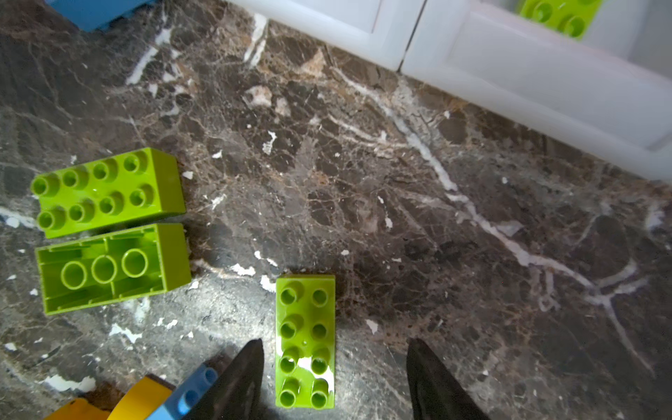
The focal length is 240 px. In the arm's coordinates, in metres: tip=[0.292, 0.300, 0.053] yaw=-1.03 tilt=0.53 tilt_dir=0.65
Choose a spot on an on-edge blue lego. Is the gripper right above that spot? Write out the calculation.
On-edge blue lego: pixel (190, 391)
Where the gripper would land: (334, 324)
Gap right in the image ≈ -0.069 m
Gap up in the image ≈ -0.028 m
Image right, in the arm's axes = (cos(yaw), sin(yaw)) = (cos(-1.03), sin(-1.03)) = (0.515, -0.857)
Image up, in the arm's axes = (-sin(yaw), cos(yaw)) = (0.857, 0.515)
Move = gap right × image right + gap up × image up = -0.069 × (0.515, -0.857) + (-0.028) × (0.857, 0.515) = (-0.060, 0.045) m
Target = tip + move = (0.292, 0.300) + (-0.060, 0.045) = (0.232, 0.345) m
Distance to move = √((-0.060)² + 0.045²) = 0.075 m
Lined up (within 0.02 m)? 0.075 ≥ 0.02, so no
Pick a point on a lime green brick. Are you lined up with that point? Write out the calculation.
Lime green brick: pixel (306, 293)
Where the gripper would land: (334, 324)
Gap right in the image ≈ -0.014 m
Gap up in the image ≈ 0.014 m
Image right, in the arm's axes = (cos(yaw), sin(yaw)) = (cos(-1.03), sin(-1.03)) = (0.515, -0.857)
Image up, in the arm's axes = (-sin(yaw), cos(yaw)) = (0.857, 0.515)
Move = gap right × image right + gap up × image up = -0.014 × (0.515, -0.857) + 0.014 × (0.857, 0.515) = (0.005, 0.019) m
Target = tip + move = (0.292, 0.300) + (0.005, 0.019) = (0.297, 0.319) m
Distance to move = √(0.005² + 0.019²) = 0.01965 m
Lined up (within 0.02 m)? 0.01965 < 0.02, so yes
